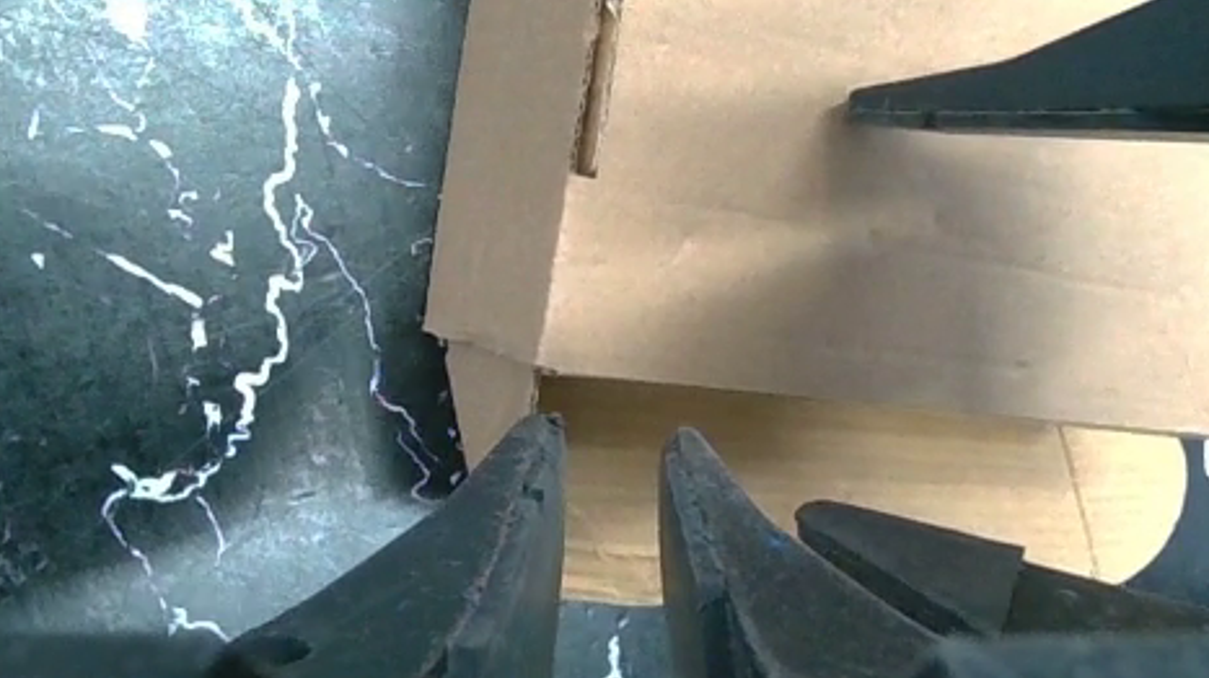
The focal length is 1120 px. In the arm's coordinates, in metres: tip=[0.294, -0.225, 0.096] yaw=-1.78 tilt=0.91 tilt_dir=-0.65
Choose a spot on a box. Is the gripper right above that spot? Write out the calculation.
Box: at (702, 239)
Going straight down, the gripper lands at: (414, 375)
Error right in the image ≈ 0.029 m
Error up in the image ≈ 0.027 m
Image right, in the arm's axes = (cos(yaw), sin(yaw)) = (cos(-1.78), sin(-1.78)) = (-0.208, -0.978)
Image up, in the arm's axes = (-sin(yaw), cos(yaw)) = (0.978, -0.208)
Move = error right × image right + error up × image up = 0.029 × (-0.208, -0.978) + 0.027 × (0.978, -0.208) = (0.020, -0.034) m
Goal = tip + move = (0.294, -0.225) + (0.020, -0.034) = (0.314, -0.259) m
Length of the move = √(0.020² + (-0.034)²) = 0.039 m
Lined up (within 0.02 m)? 0.039 ≥ 0.02, so no
